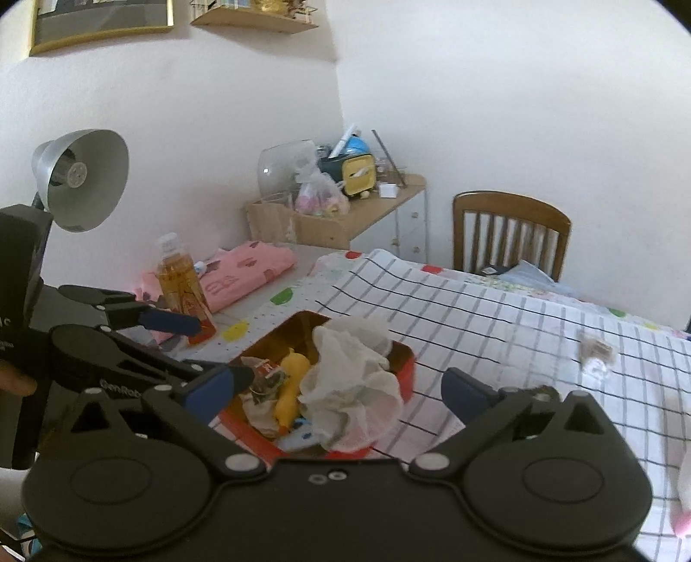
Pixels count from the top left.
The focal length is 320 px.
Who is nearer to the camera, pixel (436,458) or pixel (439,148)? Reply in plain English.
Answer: In the depth comparison of pixel (436,458) and pixel (439,148), the closer one is pixel (436,458).
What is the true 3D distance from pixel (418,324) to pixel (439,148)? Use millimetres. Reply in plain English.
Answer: The real-world distance between pixel (418,324) and pixel (439,148) is approximately 870 mm.
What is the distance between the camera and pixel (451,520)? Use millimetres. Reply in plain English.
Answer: The depth of pixel (451,520) is 41 mm.
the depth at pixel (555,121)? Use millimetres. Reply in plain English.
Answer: In this image, the depth of pixel (555,121) is roughly 779 mm.
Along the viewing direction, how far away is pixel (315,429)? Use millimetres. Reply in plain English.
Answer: The distance from the camera to pixel (315,429) is 260 mm.
